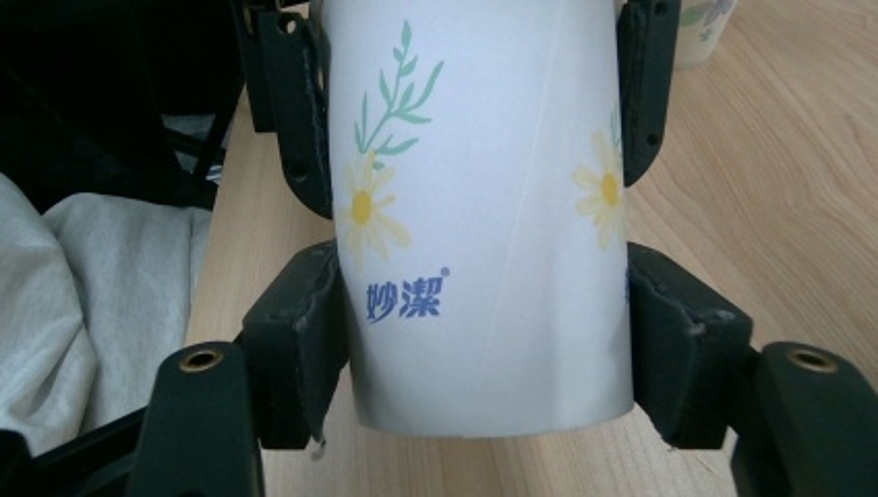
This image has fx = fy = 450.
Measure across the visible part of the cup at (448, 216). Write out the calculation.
Real size ~ 5.0 cm
Edge pixels: (335, 222), (623, 208)
Apparent size = sqrt((623 - 335)**2 + (222 - 208)**2) = 288 px
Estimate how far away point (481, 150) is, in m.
0.07
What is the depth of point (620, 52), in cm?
10.0
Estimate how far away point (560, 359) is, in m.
0.07
